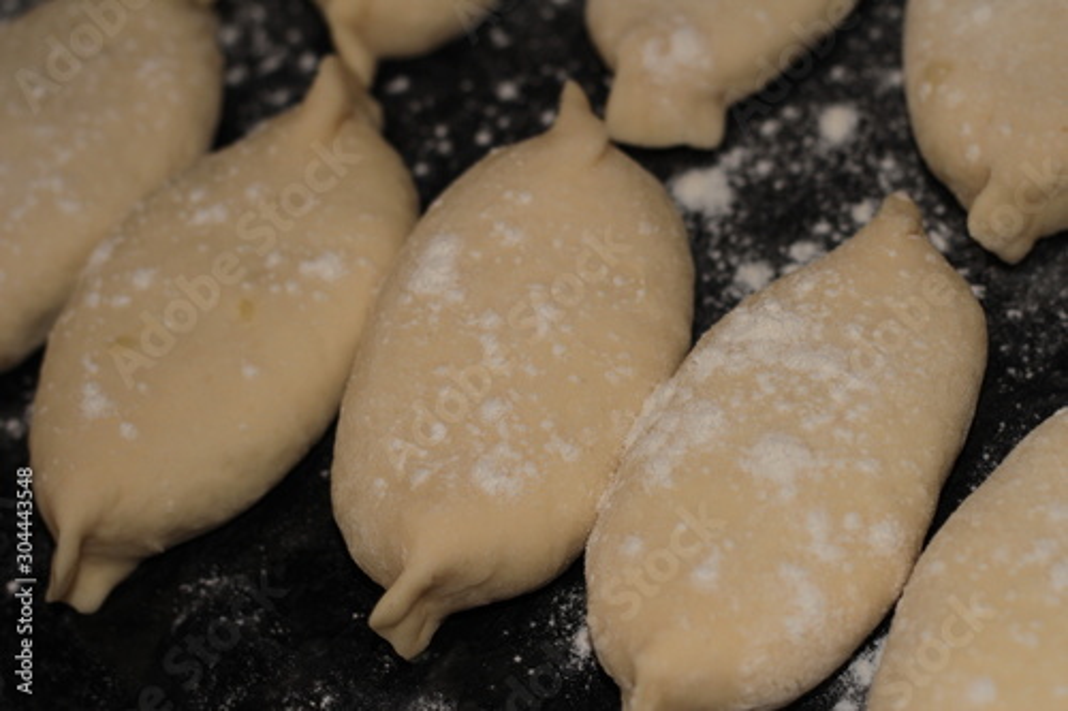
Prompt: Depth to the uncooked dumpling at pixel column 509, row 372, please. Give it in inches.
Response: Roughly 15.4 inches.

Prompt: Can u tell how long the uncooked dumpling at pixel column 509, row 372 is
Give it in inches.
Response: Roughly 4.1 inches.

